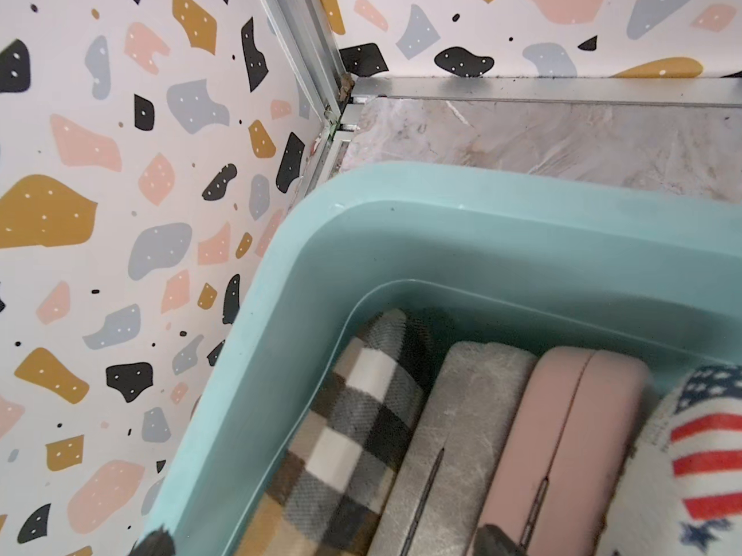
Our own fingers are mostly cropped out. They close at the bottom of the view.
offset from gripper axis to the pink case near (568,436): 0.071 m right and 0.013 m up
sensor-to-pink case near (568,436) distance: 0.110 m
